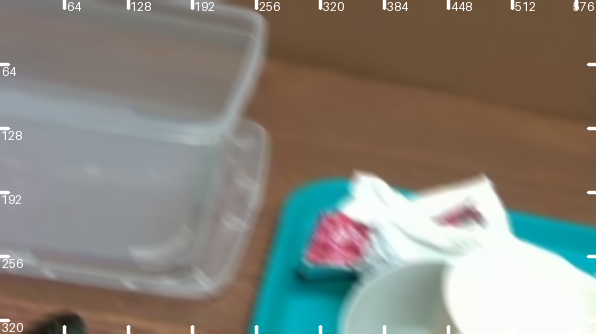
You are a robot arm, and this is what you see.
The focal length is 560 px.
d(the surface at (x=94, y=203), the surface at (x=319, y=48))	356 mm
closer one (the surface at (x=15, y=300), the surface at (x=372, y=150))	The surface at (x=15, y=300)
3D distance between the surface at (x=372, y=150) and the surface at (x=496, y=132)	151 mm
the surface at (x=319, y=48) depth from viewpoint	608 mm
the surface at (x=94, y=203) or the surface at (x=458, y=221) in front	The surface at (x=94, y=203)
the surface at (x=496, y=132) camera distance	543 mm
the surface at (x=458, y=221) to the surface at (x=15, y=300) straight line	264 mm
